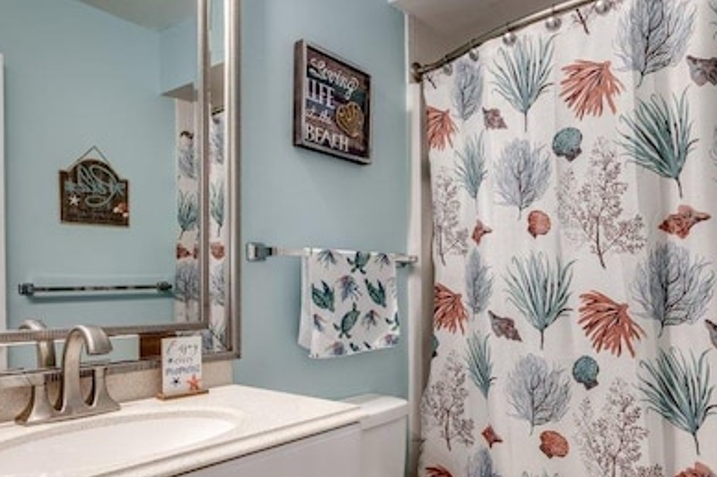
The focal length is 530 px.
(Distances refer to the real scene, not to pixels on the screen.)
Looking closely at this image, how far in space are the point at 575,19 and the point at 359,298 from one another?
1.05 metres

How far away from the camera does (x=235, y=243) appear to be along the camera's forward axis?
1.42 m

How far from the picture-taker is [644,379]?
132 cm

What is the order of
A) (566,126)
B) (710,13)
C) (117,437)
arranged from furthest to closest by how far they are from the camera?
(566,126)
(710,13)
(117,437)

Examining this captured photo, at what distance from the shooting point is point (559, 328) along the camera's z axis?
4.95ft

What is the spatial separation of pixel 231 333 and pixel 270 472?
57 centimetres

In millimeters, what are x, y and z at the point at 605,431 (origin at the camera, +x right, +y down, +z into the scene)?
(690, 540, 1384)

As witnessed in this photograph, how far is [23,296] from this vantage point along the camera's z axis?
3.62 feet

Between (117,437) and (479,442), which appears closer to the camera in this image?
(117,437)

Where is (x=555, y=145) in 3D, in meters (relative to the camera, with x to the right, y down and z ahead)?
(0.60, -0.28, 1.56)

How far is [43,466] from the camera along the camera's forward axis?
96 centimetres

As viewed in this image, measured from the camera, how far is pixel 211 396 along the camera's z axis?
1.24 meters

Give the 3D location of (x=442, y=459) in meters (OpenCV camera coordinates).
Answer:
(0.30, 0.77, 1.78)

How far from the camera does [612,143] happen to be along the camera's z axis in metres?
1.44

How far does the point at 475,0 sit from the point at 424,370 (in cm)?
136

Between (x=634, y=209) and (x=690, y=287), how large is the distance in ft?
0.82

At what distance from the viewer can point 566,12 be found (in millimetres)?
1566

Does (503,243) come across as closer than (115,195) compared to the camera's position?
No

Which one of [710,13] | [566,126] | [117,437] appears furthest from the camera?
[566,126]

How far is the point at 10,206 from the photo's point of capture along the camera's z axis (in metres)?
1.10

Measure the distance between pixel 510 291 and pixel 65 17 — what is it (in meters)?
1.31

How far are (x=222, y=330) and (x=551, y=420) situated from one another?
3.19ft

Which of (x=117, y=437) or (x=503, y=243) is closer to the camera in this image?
(x=117, y=437)
